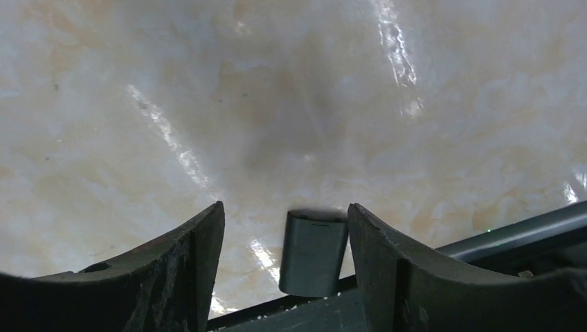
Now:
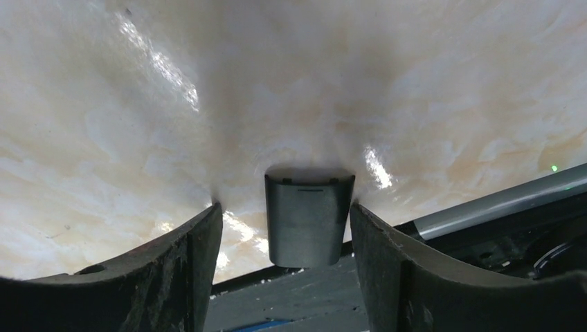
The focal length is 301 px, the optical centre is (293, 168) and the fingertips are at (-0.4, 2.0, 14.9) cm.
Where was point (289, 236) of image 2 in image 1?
[299, 264]
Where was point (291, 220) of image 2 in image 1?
[302, 250]
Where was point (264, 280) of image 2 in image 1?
[261, 316]
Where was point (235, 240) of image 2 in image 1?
[245, 271]
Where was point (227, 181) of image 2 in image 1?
[252, 217]
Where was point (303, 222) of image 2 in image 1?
[312, 252]
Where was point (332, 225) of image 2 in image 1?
[334, 257]
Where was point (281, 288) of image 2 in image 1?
[274, 325]
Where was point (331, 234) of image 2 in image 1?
[332, 265]
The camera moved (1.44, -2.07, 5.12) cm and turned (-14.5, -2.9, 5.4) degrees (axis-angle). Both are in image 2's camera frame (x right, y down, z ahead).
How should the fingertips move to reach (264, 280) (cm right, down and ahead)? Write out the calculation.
In image 1: (261, 316)
Lens distortion: small
With the camera's turn undone = (261, 316) rotated by (14.5, 2.9, -5.4) degrees = (288, 231)
Shift in y = 231 − 280 = -49 px
Pixels from centre = 231 − 168 = 63 px
Depth = (focal length × move down − pixels from centre × move ahead) / shift = (301 × (-2.07) − 63 × 5.12) / (-49) = (-623.07 − 322.56) / (-49) = -945.63 / (-49) = 19.3 cm
Right of the camera = (x − centre x) × depth / focal length = (264 − 293) × 19.3 / 301 = -1.9 cm
Down from the camera = (y − centre y) × depth / focal length = (280 − 168) × 19.3 / 301 = 7.2 cm
From the fingertips = (right, down, depth) − fingertips = (-1.9, 7.2, 19.3) − (-0.4, 2.0, 14.9) = (-1.5, 5.2, 4.4) cm
Between the fingers? no
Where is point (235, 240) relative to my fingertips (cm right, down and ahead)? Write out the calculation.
In image 1: (245, 271)
Lens distortion: small
With the camera's turn undone = (245, 271) rotated by (14.5, 2.9, -5.4) degrees = (268, 194)
Shift in y = 194 − 240 = -46 px
Pixels from centre = 194 − 168 = 26 px
Depth = (focal length × move down − pixels from centre × move ahead) / shift = (301 × (-2.07) − 26 × 5.12) / (-46) = (-623.07 − 133.12) / (-46) = -756.19 / (-46) = 16.4 cm
Right of the camera = (x − centre x) × depth / focal length = (235 − 293) × 16.4 / 301 = -3.2 cm
Down from the camera = (y − centre y) × depth / focal length = (240 − 168) × 16.4 / 301 = 3.9 cm
From the fingertips = (right, down, depth) − fingertips = (-3.2, 3.9, 16.4) − (-0.4, 2.0, 14.9) = (-2.8, 1.9, 1.5) cm
Between the fingers? no
